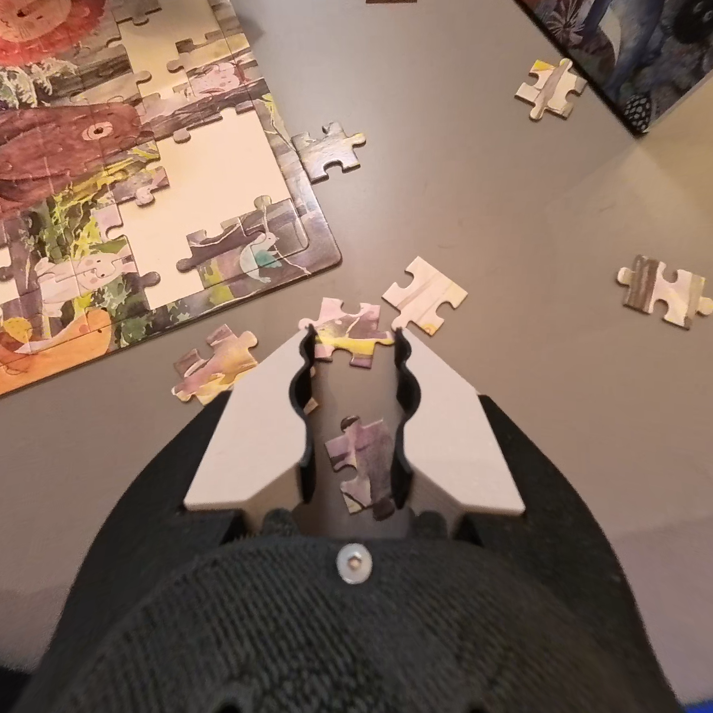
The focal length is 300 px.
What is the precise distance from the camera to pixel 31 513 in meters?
0.142

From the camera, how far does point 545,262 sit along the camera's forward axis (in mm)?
163

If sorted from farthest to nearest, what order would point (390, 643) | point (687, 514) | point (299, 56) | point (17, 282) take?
point (299, 56)
point (17, 282)
point (687, 514)
point (390, 643)

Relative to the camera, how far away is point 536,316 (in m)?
0.157

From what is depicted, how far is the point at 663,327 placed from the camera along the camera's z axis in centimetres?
15.4

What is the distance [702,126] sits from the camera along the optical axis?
0.582 feet

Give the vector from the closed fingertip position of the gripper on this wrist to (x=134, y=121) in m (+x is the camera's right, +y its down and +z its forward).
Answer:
(-0.136, -0.130, 0.031)

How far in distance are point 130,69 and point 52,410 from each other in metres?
0.216

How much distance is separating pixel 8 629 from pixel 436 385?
21.6cm

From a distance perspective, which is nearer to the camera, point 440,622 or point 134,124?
point 440,622

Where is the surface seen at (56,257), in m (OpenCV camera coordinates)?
(-0.167, -0.055, 0.167)

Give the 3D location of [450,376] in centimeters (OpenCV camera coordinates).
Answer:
(3.1, 0.7, 10.0)

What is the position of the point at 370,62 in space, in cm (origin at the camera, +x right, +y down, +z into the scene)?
(0.9, -18.8, 19.1)

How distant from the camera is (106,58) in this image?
0.194 m

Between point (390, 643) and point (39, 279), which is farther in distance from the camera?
point (39, 279)

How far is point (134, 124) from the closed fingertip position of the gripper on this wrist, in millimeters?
189

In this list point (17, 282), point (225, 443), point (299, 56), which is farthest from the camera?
point (299, 56)

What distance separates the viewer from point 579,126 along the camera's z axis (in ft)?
0.588

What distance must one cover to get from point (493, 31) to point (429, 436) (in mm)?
269

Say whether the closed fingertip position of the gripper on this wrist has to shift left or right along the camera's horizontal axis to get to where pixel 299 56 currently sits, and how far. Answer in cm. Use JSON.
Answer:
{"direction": "left", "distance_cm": 3.6}

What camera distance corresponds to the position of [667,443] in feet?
0.470

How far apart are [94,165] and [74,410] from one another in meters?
0.144

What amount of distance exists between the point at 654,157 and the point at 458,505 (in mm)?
239

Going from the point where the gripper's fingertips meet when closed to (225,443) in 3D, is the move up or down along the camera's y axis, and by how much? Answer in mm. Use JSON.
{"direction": "down", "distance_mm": 36}

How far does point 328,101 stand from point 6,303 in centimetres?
21.6

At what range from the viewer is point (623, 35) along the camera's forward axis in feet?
0.541

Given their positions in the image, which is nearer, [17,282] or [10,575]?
[10,575]
